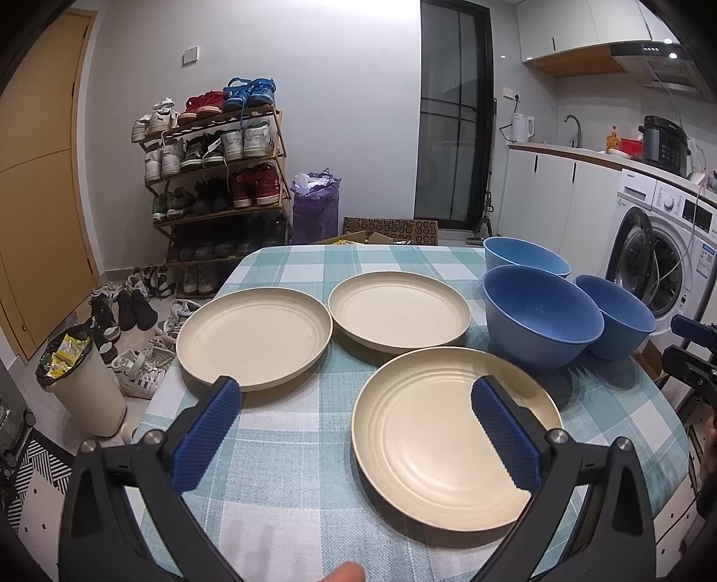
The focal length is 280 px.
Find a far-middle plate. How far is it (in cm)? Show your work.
Position in the image: (398, 310)
Edges: (330, 312), (470, 312)
Span in the image = 470 - 330 = 140 px
Physical span ~ 19.3 cm
Depth = focal length * physical span / span in the image = 280 * 19.3 / 140 = 38.6 cm
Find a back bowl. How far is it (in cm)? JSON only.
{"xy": [524, 257], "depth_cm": 46.7}
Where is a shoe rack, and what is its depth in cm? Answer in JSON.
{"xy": [215, 178], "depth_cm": 107.5}
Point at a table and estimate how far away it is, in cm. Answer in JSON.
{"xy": [287, 447], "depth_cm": 20.7}
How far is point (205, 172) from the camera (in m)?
1.076
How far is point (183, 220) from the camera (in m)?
1.027
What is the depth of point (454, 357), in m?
0.282
